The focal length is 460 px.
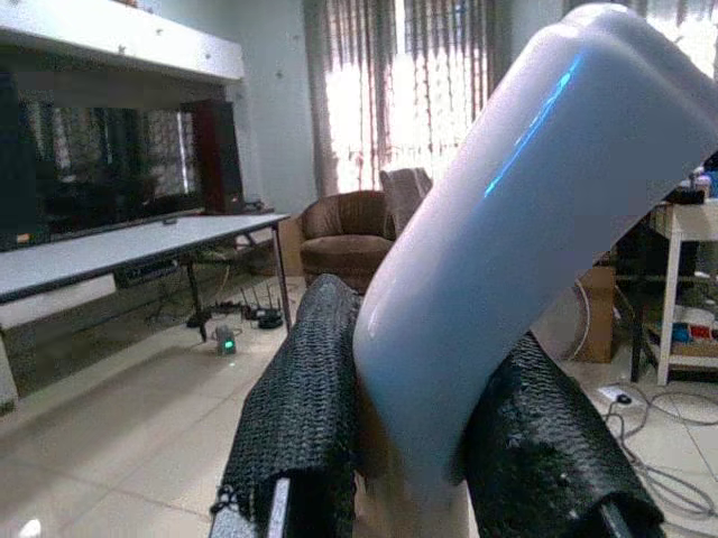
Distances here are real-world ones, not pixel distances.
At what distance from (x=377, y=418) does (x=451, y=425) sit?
0.01m

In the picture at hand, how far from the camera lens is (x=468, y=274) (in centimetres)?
6.4

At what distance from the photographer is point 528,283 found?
64 millimetres

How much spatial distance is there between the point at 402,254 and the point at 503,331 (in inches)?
0.76

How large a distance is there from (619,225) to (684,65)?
0.03m

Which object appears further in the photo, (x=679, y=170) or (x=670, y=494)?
(x=670, y=494)

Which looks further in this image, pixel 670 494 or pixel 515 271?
pixel 670 494

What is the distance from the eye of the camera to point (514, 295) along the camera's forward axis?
0.210ft

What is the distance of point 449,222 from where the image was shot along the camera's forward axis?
0.217 feet

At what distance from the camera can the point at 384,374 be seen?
69mm

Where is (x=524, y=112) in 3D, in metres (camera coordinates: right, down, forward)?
(0.023, -0.022, 0.063)

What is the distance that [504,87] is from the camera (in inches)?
2.71

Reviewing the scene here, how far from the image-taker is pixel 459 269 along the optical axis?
0.211ft

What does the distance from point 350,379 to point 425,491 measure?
0.02m

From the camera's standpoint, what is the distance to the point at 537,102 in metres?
0.06

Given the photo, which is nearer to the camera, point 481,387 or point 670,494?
point 481,387

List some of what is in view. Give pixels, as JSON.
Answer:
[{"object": "dustpan handle", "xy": [527, 191]}]

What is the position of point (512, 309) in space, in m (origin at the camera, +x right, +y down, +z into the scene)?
(0.022, 0.006, 0.065)
